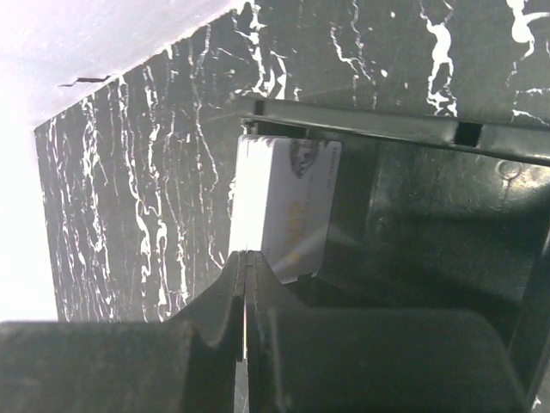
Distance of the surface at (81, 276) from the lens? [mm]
586 mm
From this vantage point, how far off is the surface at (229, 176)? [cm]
31.1 cm
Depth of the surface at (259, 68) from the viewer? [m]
0.276 m
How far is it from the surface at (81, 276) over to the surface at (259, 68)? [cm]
48.5 cm
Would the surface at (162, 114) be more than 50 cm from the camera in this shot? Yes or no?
No
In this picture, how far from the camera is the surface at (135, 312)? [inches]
18.1 in
